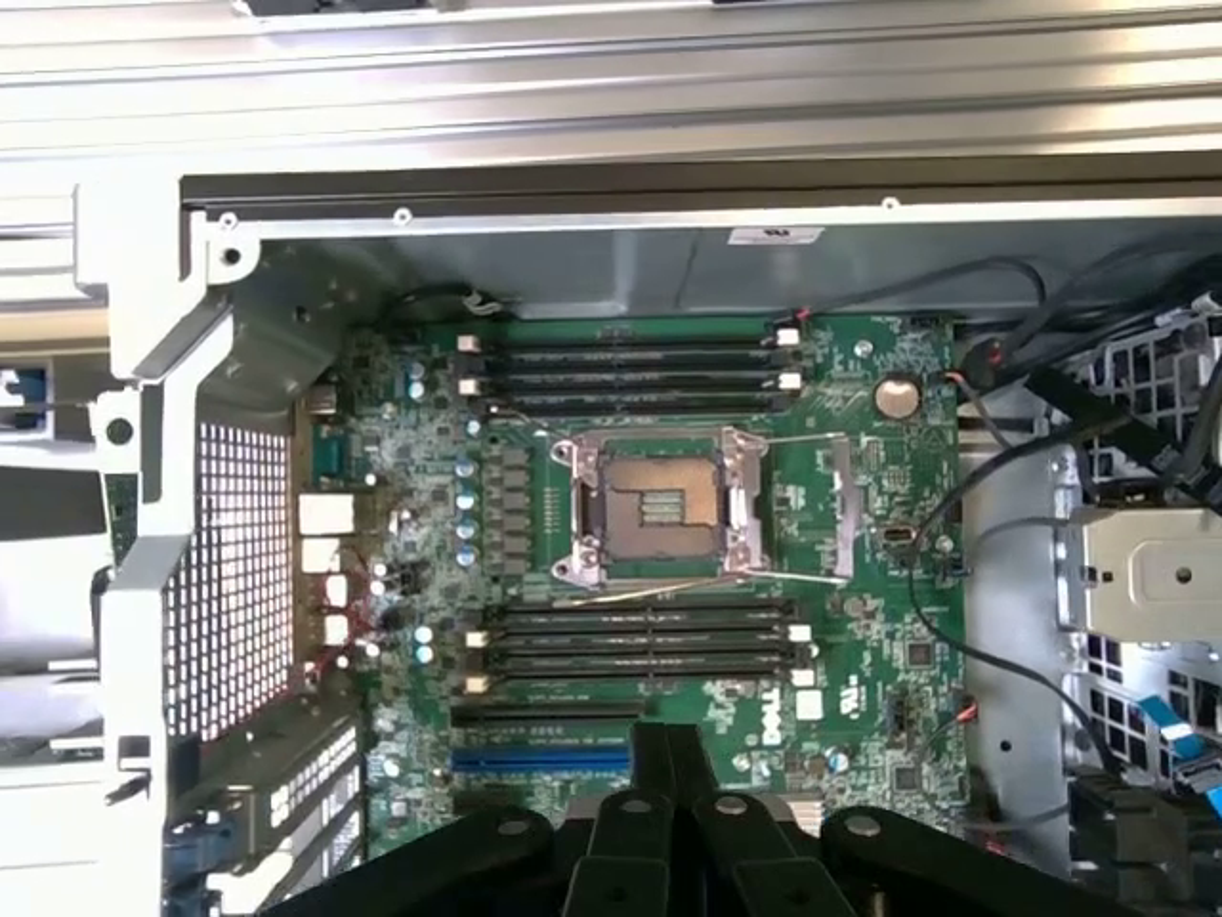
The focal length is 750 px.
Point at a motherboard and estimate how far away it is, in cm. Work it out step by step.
Position in the image: (617, 524)
Endpoints: (316, 591), (959, 563)
Span in the image = √((959 - 316)² + (591 - 563)²) = 644 px
Actual span ≈ 30.1 cm
Depth = focal length · actual span / span in the image = 750 · 30.1 / 644 = 35.1 cm
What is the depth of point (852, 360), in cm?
36.2
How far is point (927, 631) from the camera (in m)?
0.355
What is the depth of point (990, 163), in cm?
21.1
